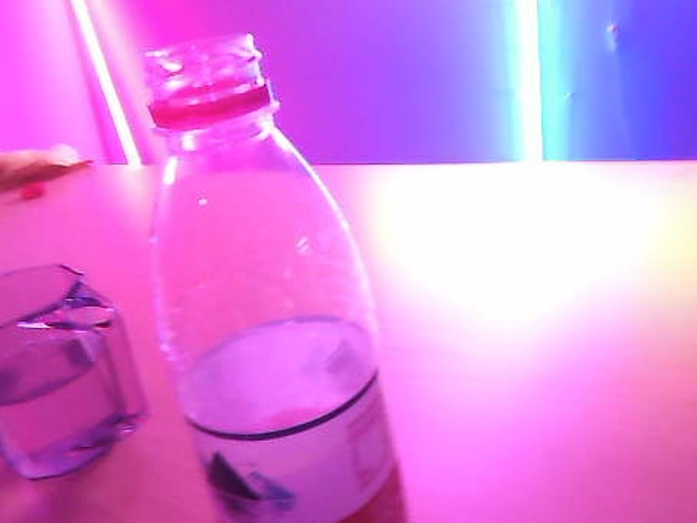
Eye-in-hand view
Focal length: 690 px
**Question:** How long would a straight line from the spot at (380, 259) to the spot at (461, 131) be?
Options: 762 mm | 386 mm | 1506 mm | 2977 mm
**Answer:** 1506 mm

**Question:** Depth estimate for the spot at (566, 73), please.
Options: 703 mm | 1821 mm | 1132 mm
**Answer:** 1821 mm

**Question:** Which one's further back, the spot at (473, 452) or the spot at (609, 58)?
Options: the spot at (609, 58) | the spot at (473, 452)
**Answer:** the spot at (609, 58)

